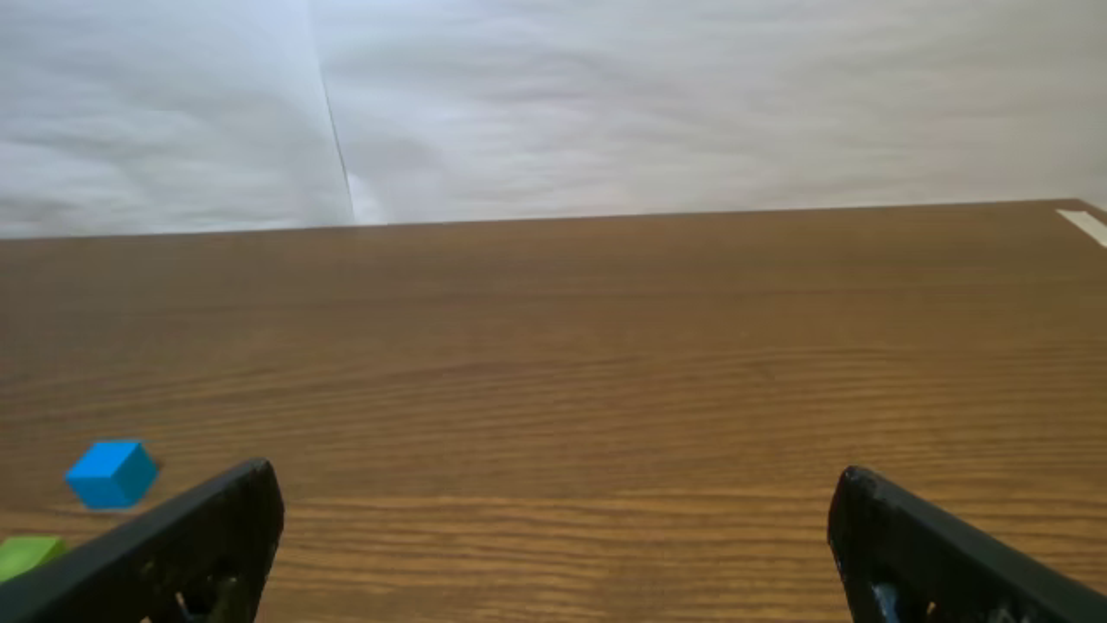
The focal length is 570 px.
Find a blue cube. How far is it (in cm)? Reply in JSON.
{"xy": [109, 471], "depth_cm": 30.8}
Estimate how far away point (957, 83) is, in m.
0.55
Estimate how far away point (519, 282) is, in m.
0.51
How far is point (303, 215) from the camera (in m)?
0.64
